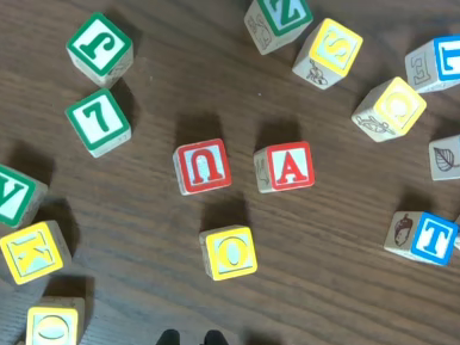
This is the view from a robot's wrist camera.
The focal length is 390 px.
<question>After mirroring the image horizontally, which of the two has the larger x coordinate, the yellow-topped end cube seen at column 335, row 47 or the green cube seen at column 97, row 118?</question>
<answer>the green cube</answer>
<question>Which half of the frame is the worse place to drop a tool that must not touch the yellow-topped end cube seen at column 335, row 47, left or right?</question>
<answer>right</answer>
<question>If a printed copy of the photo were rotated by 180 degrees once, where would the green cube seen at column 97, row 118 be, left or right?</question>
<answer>right</answer>
